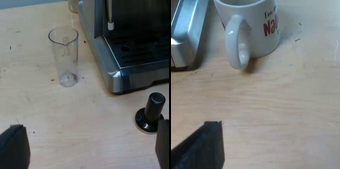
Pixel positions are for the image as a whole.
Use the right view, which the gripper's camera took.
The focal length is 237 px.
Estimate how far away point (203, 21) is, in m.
0.415
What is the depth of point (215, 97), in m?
0.325
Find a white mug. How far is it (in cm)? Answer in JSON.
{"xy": [251, 19], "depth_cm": 29.9}
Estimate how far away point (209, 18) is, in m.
0.420
